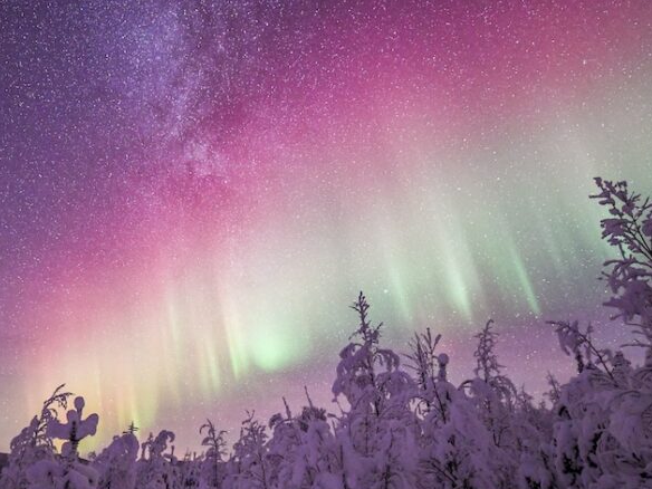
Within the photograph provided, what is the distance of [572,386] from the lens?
33.3ft

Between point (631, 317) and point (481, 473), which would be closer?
point (631, 317)

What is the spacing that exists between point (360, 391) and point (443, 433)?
1.48m

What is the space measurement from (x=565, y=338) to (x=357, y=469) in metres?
3.62

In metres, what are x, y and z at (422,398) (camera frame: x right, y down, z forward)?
(1.54, 2.66, 7.64)

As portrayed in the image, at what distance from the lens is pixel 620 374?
7.23 m

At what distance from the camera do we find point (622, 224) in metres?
5.07

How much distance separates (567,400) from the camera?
32.4 feet

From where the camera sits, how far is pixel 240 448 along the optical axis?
793 inches

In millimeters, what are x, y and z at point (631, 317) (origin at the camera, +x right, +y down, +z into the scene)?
(3316, 867, 5427)

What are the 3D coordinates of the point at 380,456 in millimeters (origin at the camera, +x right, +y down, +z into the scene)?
(642, 2802, 5736)

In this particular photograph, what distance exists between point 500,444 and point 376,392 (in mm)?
7963

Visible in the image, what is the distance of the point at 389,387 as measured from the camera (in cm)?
768

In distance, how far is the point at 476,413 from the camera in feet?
22.9

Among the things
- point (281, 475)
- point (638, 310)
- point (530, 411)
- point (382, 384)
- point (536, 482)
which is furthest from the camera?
point (530, 411)

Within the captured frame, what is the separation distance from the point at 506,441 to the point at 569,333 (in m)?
9.42

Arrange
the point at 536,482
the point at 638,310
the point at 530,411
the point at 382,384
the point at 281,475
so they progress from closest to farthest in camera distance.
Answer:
the point at 638,310, the point at 281,475, the point at 382,384, the point at 536,482, the point at 530,411

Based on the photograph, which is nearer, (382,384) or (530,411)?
(382,384)

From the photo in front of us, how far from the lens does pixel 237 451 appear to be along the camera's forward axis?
21.2 meters

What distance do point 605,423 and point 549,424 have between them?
30.4 ft

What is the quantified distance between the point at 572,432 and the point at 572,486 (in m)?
1.13

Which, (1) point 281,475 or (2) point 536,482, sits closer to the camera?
(1) point 281,475

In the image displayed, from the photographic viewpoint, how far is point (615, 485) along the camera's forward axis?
6.75 metres
